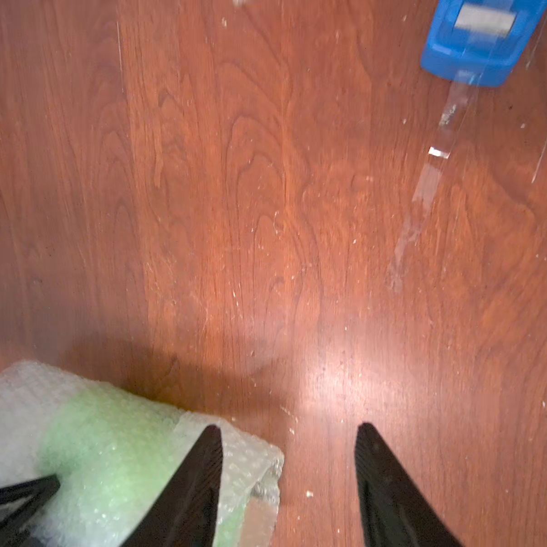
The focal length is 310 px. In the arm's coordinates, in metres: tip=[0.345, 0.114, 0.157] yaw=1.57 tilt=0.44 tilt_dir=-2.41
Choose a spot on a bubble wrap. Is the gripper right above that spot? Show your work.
Bubble wrap: at (48, 422)
Where the gripper would land: (351, 313)
Gap right in the picture ≈ -0.249 m
Gap up in the picture ≈ -0.097 m
Picture right, in the arm's axes = (cos(yaw), sin(yaw)) = (cos(1.57), sin(1.57)) = (0.001, 1.000)
Picture up, in the arm's axes = (-sin(yaw), cos(yaw)) = (-1.000, 0.001)
Move = gap right · picture right + gap up · picture up = -0.249 · (0.001, 1.000) + (-0.097) · (-1.000, 0.001) = (0.097, -0.249) m
Goal = tip + move = (0.345, 0.114) + (0.097, -0.249) = (0.442, -0.135) m
Length of the move = √(0.097² + (-0.249)²) = 0.267 m
Lined up (within 0.02 m)? 0.267 ≥ 0.02, so no
